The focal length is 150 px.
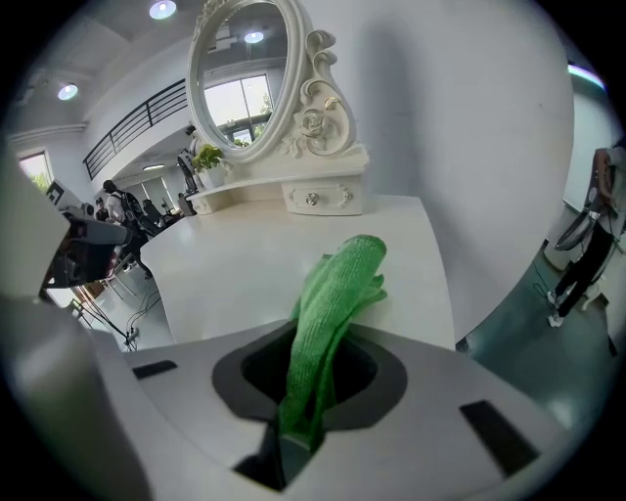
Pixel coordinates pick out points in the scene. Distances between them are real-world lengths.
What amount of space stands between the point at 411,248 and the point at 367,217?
0.106 m

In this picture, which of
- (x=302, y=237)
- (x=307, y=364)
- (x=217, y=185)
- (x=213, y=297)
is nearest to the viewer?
(x=307, y=364)

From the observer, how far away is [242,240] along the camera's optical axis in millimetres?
276

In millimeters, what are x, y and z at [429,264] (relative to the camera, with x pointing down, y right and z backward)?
(20, 138, -145)

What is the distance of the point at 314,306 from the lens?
0.075 metres

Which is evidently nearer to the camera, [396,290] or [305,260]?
[396,290]

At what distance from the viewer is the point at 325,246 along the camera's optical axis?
211 millimetres

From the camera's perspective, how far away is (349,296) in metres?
0.071

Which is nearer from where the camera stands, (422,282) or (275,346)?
(275,346)

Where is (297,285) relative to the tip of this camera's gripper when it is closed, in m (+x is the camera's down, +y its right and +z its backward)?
(-0.011, -0.008, -0.053)

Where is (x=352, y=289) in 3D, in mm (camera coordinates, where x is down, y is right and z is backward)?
(21, 21, -71)

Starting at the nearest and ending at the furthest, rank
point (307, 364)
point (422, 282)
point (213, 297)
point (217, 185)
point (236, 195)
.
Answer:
point (307, 364) < point (422, 282) < point (213, 297) < point (217, 185) < point (236, 195)

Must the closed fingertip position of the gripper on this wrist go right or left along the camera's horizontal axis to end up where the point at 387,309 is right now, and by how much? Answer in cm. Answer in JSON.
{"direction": "right", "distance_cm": 7.8}

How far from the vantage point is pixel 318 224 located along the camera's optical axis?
0.880 ft

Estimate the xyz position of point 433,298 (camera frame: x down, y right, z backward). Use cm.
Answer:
(4.8, 11.5, -11.1)

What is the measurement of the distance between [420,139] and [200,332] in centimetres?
67.2

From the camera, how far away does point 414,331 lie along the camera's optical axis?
107 millimetres

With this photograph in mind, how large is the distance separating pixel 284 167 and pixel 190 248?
330mm

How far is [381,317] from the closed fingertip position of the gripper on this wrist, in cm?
7.3

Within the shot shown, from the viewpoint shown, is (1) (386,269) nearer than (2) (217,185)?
Yes

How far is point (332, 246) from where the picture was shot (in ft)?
0.681

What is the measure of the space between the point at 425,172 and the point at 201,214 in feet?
2.848

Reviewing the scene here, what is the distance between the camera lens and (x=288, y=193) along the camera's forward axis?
0.306 m

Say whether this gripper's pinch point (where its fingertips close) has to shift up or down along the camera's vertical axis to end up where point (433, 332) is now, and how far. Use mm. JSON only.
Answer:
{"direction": "down", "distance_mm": 22}

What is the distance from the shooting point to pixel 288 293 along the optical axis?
0.500ft

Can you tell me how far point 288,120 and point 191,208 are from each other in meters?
0.597

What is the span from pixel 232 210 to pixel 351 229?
430mm
